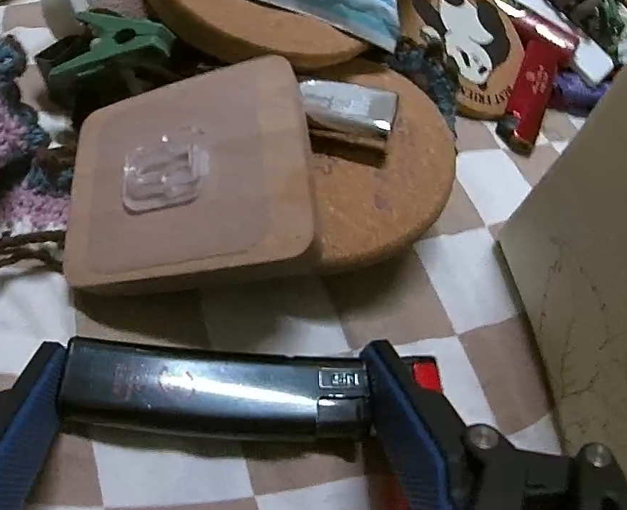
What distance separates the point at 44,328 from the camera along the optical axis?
0.367 ft

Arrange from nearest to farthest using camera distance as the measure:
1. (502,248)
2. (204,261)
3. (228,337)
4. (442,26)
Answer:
1. (204,261)
2. (228,337)
3. (502,248)
4. (442,26)

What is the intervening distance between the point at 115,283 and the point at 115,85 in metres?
0.079

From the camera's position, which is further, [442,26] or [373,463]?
[442,26]

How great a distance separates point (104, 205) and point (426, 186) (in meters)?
0.099

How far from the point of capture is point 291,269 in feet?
0.367

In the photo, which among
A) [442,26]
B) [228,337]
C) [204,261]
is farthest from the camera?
[442,26]

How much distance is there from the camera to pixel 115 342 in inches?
4.14

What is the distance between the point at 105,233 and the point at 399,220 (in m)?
0.086

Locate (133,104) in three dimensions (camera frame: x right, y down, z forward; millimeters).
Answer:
(-57, -49, 128)

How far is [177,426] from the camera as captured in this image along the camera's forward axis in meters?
0.100

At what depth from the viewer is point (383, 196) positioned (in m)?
0.133

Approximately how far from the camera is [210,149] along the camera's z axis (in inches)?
4.57

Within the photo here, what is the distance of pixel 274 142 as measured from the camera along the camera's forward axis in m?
0.114

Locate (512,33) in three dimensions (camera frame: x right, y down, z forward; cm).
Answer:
(13.2, -13.1, 23.1)

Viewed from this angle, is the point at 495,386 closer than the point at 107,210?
No

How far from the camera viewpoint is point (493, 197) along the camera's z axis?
0.613 feet

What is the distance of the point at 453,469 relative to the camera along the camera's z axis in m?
0.075

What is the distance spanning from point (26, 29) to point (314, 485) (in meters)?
0.255

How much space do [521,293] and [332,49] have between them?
113 millimetres

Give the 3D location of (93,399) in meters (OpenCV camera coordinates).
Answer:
(-0.053, 0.037, 0.095)

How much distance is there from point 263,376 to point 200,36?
0.364 ft

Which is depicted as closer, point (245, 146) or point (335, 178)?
point (245, 146)
